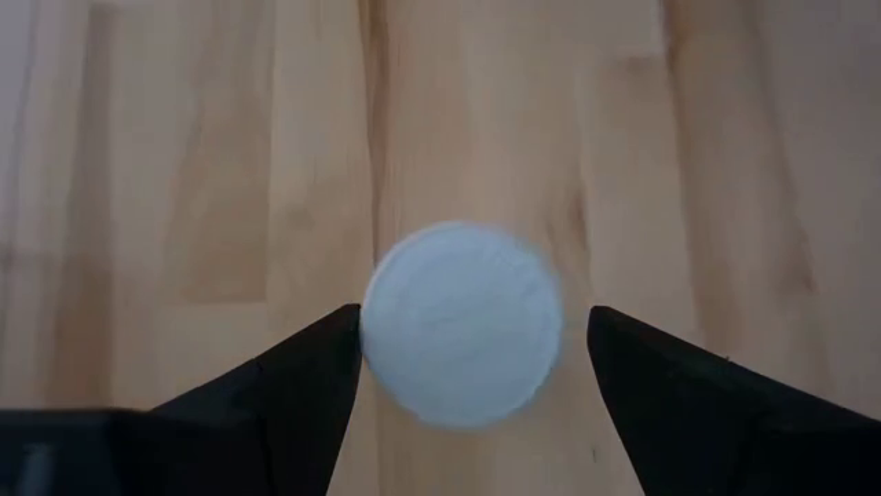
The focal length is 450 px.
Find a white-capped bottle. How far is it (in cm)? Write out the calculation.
Position in the image: (463, 342)
Endpoints: (446, 427), (475, 224)
Span in the image = √((475 - 446)² + (427 - 224)²) = 205 px
Real span ≈ 4.5 cm
Depth = focal length × real span / span in the image = 450 × 4.5 / 205 = 9.9 cm
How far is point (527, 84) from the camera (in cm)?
20.8
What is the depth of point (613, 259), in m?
0.19
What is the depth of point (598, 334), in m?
0.10
